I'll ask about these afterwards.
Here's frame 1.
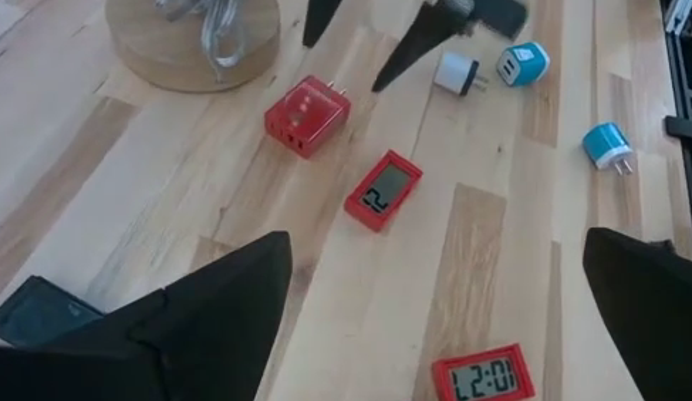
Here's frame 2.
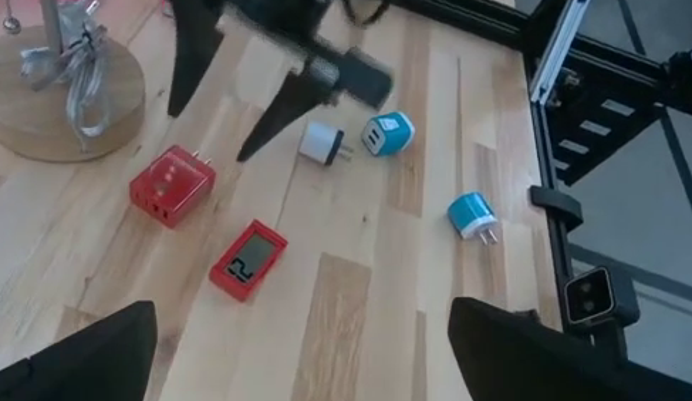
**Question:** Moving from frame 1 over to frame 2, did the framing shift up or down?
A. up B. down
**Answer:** A.

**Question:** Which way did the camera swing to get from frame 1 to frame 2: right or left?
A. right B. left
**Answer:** A.

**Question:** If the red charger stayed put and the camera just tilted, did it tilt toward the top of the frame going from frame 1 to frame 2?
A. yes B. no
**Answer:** A.

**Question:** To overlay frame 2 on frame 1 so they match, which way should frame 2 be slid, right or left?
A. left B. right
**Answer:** B.

